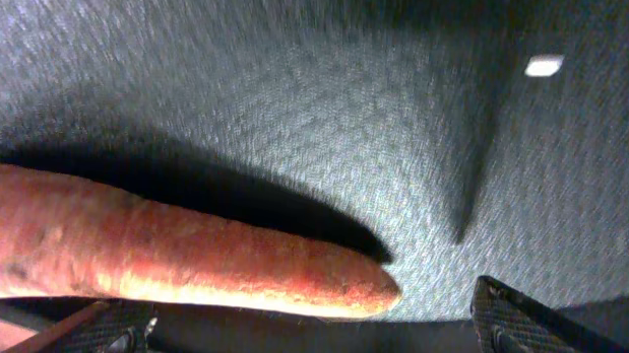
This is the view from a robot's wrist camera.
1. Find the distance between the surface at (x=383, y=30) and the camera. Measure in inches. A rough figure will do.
3 in
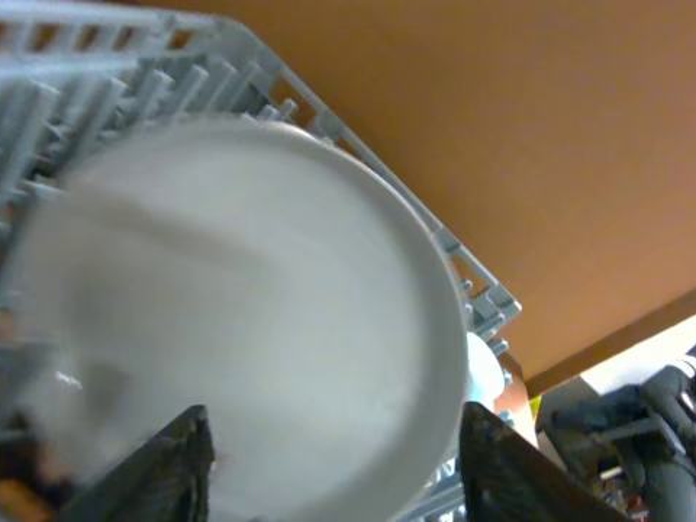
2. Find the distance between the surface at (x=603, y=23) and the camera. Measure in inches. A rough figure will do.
18 in
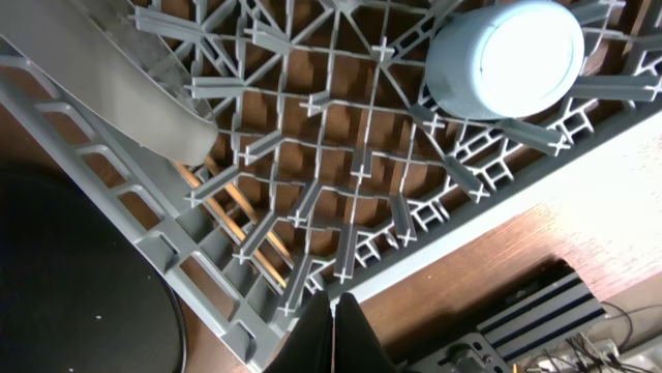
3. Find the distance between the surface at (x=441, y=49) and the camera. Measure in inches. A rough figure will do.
9 in
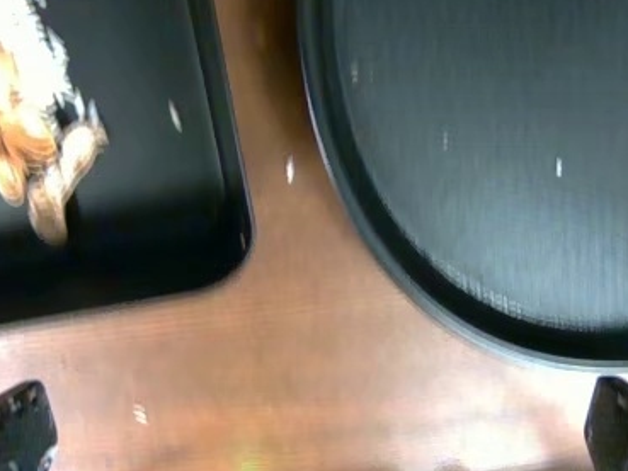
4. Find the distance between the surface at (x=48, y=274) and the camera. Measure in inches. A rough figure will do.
9 in
